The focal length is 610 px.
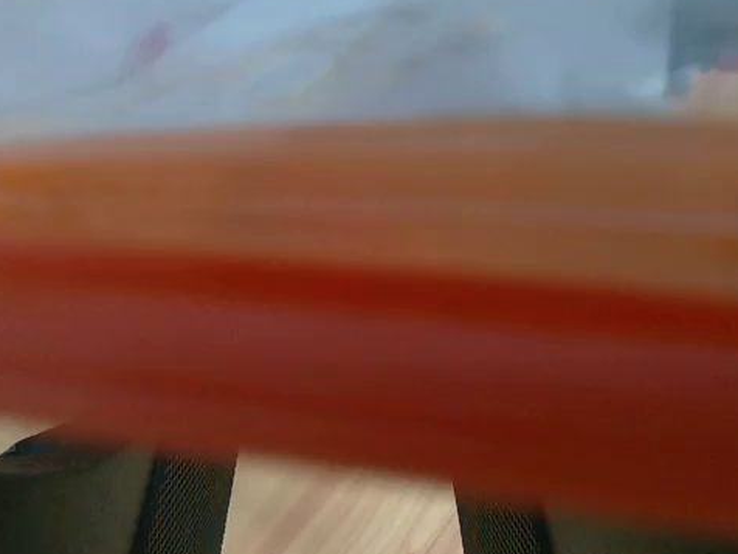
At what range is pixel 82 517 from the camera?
5.7 cm

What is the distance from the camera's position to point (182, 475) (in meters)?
0.092

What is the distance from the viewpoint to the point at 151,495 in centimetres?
7.7

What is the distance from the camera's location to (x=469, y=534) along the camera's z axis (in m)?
0.116

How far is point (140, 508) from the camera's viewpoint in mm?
73

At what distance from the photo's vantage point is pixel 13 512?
0.046 meters

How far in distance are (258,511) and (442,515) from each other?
0.264 ft

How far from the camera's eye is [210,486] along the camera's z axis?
110 millimetres

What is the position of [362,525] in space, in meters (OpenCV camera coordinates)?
(-0.003, 0.096, 0.236)

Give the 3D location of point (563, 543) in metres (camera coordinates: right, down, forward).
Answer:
(0.022, 0.031, 0.071)

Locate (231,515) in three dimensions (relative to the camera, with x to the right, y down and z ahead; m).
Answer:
(-0.048, 0.084, 0.212)

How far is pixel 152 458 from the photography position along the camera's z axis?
0.251 feet

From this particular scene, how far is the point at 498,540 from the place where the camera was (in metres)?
0.097
